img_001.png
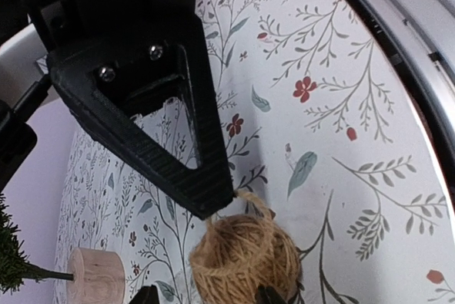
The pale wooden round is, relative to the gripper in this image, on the left.
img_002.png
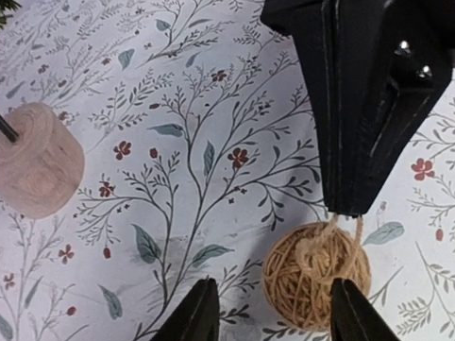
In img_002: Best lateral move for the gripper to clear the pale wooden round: right.
